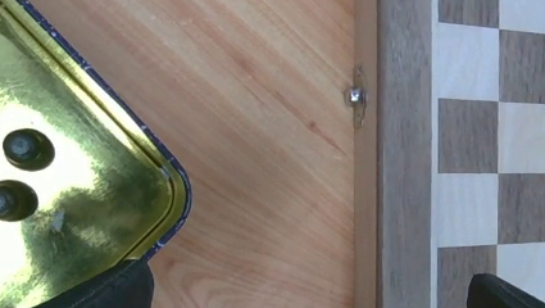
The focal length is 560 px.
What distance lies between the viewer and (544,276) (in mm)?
236

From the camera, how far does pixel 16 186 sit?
184mm

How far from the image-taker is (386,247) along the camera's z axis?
0.22m

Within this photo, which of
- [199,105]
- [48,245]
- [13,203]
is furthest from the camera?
[199,105]

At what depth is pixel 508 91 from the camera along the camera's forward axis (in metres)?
0.23

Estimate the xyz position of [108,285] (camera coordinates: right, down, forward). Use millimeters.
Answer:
(-37, 30, 125)

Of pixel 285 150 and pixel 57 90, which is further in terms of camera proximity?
pixel 285 150

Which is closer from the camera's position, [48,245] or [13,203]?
[13,203]

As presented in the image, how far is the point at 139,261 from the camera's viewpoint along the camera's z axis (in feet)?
0.48

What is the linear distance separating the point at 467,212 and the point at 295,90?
8.9cm

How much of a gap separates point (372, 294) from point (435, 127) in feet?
0.24

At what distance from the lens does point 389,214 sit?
217mm

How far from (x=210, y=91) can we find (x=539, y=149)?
0.473 feet

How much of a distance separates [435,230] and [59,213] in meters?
0.15

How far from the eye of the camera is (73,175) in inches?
8.19

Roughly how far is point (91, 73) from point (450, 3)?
14.7 cm

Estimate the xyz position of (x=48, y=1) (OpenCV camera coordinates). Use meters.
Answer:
(-0.081, -0.055, 0.213)

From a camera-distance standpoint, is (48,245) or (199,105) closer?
(48,245)

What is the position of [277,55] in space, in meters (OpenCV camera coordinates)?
(0.003, -0.040, 0.235)

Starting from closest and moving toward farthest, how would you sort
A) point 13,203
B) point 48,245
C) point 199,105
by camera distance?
point 13,203, point 48,245, point 199,105

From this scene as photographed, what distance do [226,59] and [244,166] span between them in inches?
1.70

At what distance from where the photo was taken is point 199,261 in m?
0.22

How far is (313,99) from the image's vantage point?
0.781 ft
